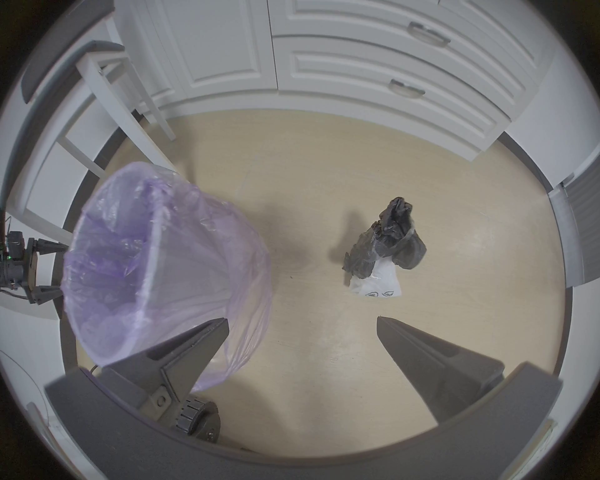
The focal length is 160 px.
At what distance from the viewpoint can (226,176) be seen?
410 millimetres

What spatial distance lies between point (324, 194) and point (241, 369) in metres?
0.43

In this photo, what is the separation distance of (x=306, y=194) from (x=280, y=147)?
0.18m

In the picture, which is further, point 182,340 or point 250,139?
point 250,139

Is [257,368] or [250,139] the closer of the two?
[257,368]

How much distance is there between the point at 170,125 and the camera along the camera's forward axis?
1.737ft

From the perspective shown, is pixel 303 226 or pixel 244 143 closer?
pixel 303 226

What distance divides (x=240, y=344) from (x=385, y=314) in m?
0.30

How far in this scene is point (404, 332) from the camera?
6.7 centimetres

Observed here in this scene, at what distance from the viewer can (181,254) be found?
0.360 ft

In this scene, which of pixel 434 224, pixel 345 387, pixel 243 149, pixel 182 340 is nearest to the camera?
pixel 182 340

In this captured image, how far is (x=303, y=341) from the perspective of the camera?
286 millimetres

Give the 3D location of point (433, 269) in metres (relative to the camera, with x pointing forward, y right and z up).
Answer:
(0.317, 0.321, -0.069)

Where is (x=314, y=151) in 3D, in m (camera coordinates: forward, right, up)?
(0.427, 0.041, 0.254)

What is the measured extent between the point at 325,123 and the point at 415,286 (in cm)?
54.9

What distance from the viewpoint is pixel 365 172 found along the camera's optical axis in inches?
15.80

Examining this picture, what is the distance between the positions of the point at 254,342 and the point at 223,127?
2.215 feet

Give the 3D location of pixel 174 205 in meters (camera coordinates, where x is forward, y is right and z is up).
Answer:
(0.111, -0.103, 0.029)

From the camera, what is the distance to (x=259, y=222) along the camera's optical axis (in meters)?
0.37

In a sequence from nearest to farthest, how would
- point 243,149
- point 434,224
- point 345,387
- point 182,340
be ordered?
point 182,340, point 345,387, point 434,224, point 243,149

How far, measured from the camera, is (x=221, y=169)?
41.9 cm

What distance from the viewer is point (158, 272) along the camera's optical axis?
0.300 ft

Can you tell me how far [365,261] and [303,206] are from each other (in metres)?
0.20
